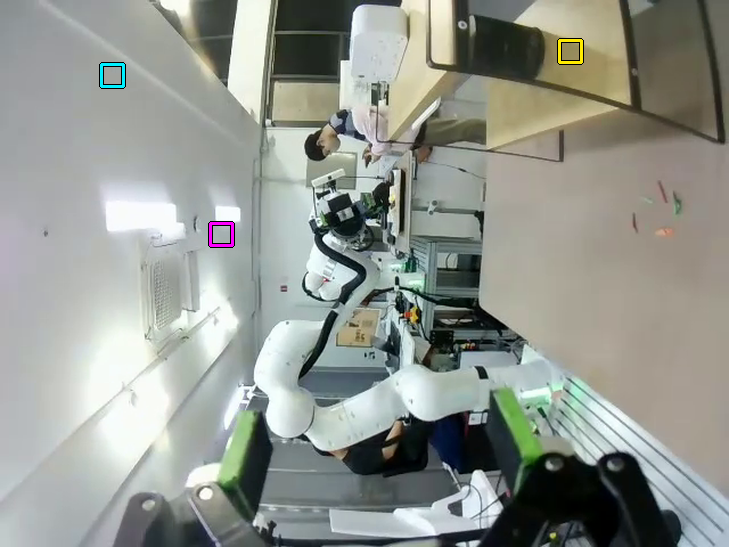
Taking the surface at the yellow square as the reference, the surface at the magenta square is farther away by 3.9 metres.
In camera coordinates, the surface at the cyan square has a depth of 1.9 metres.
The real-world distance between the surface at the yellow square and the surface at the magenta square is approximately 4.3 metres.
